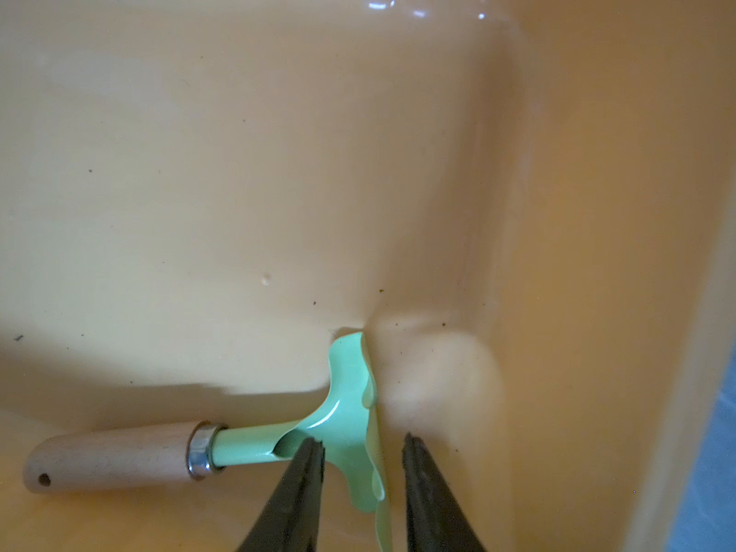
Operator: What's the z-distance of point (3, 219) from the camera? (in mm)
Robot: Approximately 142 mm.
Operator: How far does the light green hand rake at (348, 429) lie from the point of view of this shot? (in mm)
Robot: It's roughly 123 mm from the lens.
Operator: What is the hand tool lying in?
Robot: A pale orange-tan container
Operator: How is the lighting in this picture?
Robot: It is fairly dim and uneven, with soft shadows and a few small bright reflections at the top.
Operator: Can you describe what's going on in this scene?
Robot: A small mint-green hand tool with a wooden handle lies at the bottom of a glossy, pale orange-tan container dotted with dark specks. Two dark gripper fingertips reach in from the bottom edge of the photo, and a bit of blue surface shows at the right edge.
Operator: I want to know how far point (178, 425) is from the light green hand rake at (348, 429). (in mm)
Robot: They're about 74 mm apart.
Operator: From where this photo was taken, how far away is point (712, 459)? (in mm)
Robot: Maybe 123 mm.
